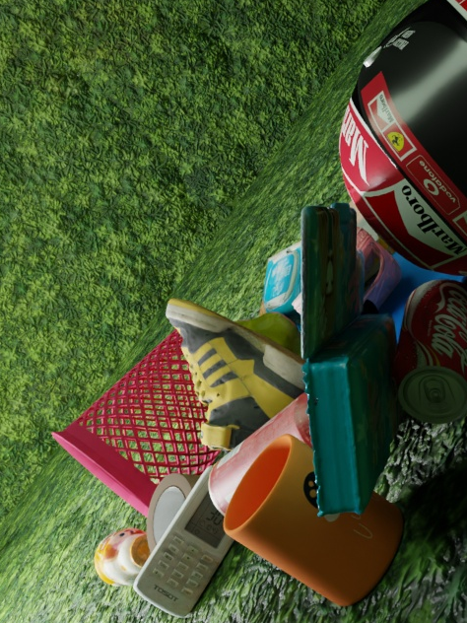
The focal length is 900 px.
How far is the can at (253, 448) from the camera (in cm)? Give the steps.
Opposite edges: (210, 496), (308, 416)
True size across the line of sight ≈ 11.2 cm
Size in pixels = √((308 − 210)² + (496 − 416)²) = 127 px
Depth = focal length × true size ÷ size in pixels = 900 × 11.2 ÷ 127 = 79.4 cm
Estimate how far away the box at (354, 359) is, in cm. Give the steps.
Opposite edges: (344, 203), (354, 514)
True size across the line of sight ≈ 21.1 cm
Size in pixels = √((354 − 344)² + (514 − 203)²) = 311 px
Depth = focal length × true size ÷ size in pixels = 900 × 21.1 ÷ 311 = 61.1 cm
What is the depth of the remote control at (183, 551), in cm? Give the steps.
Opposite edges: (211, 468), (136, 592)
True size across the line of sight ≈ 13.9 cm
Size in pixels = √((211 − 136)² + (592 − 468)²) = 145 px
Depth = focal length × true size ÷ size in pixels = 900 × 13.9 ÷ 145 = 86.3 cm
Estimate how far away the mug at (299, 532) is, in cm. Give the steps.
Opposite edges: (243, 475), (386, 570)
True size across the line of sight ≈ 12.0 cm
Size in pixels = √((386 − 243)² + (570 − 475)²) = 172 px
Depth = focal length × true size ÷ size in pixels = 900 × 12.0 ÷ 172 = 62.8 cm
